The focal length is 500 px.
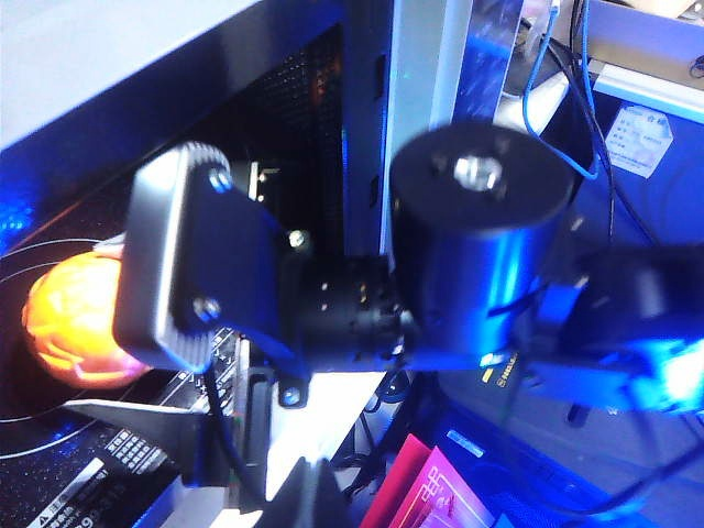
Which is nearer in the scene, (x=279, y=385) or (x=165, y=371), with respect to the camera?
(x=279, y=385)

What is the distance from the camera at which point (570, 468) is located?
1.873 ft

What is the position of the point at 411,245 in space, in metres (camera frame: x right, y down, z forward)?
(0.018, -0.007, 0.177)

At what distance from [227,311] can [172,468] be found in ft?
0.534

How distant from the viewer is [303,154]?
0.284 metres

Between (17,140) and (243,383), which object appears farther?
(243,383)

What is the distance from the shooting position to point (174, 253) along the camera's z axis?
0.482 ft

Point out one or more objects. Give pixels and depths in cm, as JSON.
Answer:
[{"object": "grey screwed plate", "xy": [193, 259], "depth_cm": 15.1}]

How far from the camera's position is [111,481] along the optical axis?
27.2cm

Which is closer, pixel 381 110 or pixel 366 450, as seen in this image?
pixel 381 110

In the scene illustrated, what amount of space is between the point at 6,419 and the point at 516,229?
30.2cm

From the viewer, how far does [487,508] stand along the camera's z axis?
2.053 feet

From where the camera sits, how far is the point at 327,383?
0.361m

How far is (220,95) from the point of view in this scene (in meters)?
0.166

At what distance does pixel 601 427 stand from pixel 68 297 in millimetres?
580

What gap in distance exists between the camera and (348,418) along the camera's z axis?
1.182 feet

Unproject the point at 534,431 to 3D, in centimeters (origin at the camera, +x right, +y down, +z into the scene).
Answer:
(20.5, 19.8, 59.5)

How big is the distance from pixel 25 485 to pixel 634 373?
0.995 feet
